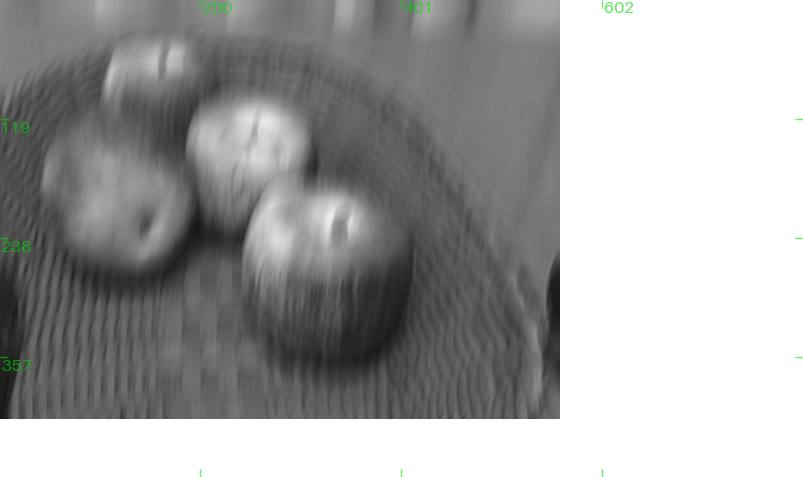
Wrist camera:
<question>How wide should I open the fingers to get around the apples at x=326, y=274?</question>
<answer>7 cm</answer>
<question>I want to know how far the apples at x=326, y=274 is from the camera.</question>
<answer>23 cm</answer>
